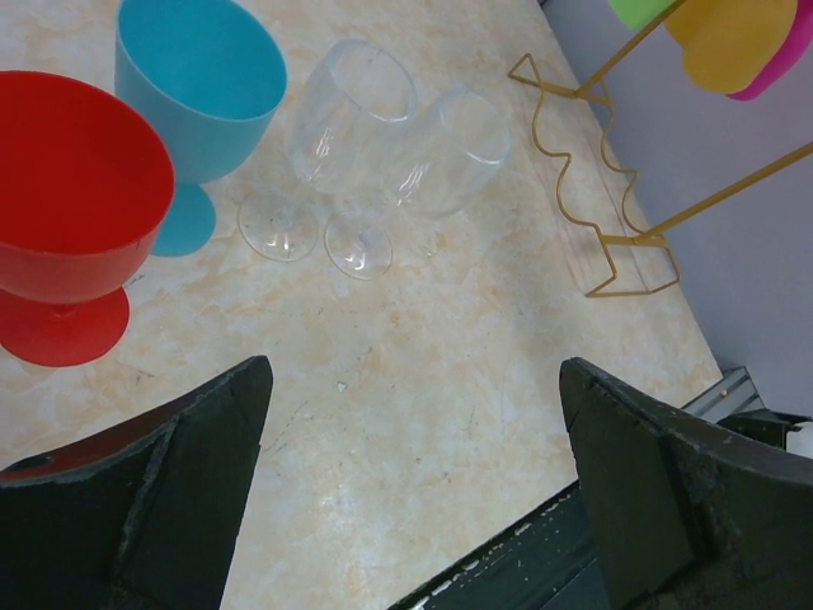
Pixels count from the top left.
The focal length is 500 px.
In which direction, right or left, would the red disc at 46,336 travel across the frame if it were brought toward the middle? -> right
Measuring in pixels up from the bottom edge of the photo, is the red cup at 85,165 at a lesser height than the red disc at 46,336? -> no
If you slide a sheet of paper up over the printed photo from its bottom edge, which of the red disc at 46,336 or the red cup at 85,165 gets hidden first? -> the red disc
